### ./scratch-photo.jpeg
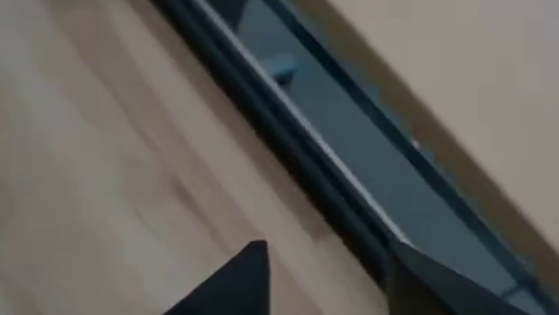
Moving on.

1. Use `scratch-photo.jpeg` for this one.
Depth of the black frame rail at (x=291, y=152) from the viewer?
285 mm.
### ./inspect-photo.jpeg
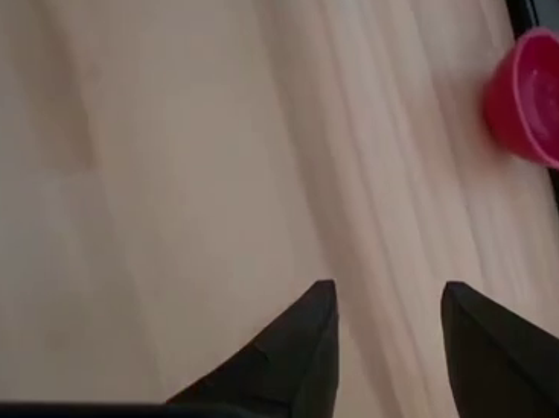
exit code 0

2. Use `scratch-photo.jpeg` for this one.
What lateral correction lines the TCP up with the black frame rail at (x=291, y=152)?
3 mm to the left.
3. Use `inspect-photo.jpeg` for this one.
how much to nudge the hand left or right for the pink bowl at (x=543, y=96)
167 mm to the right.
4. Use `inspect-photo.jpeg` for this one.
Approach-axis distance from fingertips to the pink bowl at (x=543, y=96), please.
346 mm.
